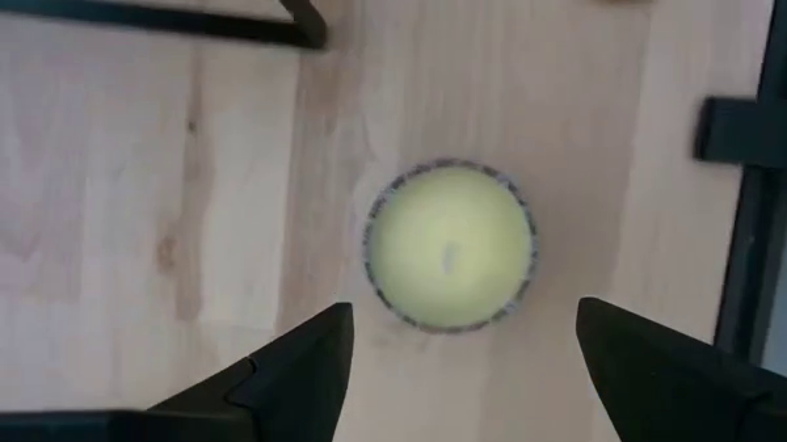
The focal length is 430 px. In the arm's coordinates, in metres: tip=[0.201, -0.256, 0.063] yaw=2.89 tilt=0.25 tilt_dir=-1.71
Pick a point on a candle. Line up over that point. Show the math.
Candle: at (451, 245)
Spot straight below the gripper: (455, 284)
Gap right in the image ≈ -0.002 m
Gap up in the image ≈ 0.014 m
Image right, in the arm's axes = (cos(yaw), sin(yaw)) = (cos(2.89), sin(2.89)) = (-0.969, 0.249)
Image up, in the arm's axes = (-sin(yaw), cos(yaw)) = (-0.249, -0.969)
Move = gap right * image right + gap up * image up = -0.002 * (-0.969, 0.249) + 0.014 * (-0.249, -0.969) = (-0.002, -0.014) m
Target = tip + move = (0.201, -0.256) + (-0.002, -0.014) = (0.199, -0.270) m
Length of the move = sqrt((-0.002)^2 + (-0.014)^2) = 0.014 m
Lined up before the move (within 0.02 m)? 0.014 < 0.02, so yes
